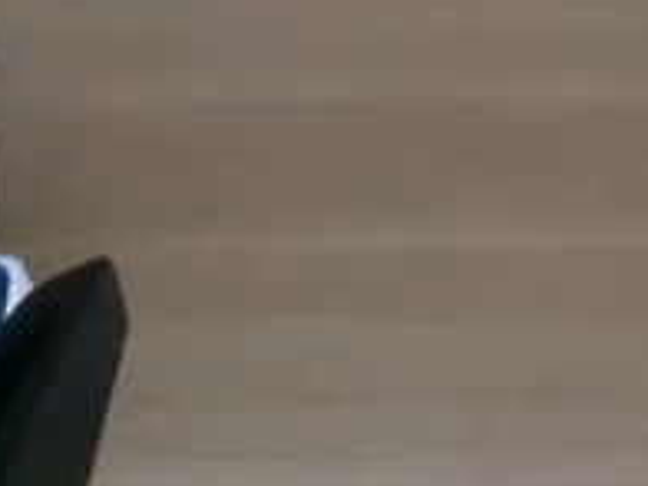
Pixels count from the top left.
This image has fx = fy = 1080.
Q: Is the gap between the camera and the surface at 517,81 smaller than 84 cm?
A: Yes.
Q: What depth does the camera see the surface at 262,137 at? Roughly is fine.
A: Around 61 cm.
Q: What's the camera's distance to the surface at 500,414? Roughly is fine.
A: Around 50 cm.
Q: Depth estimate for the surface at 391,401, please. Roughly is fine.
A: Around 51 cm.
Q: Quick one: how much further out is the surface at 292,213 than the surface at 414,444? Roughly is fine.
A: Around 9 cm.
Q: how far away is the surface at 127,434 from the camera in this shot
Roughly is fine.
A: Around 50 cm.
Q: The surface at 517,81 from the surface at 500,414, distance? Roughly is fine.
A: Around 23 cm.
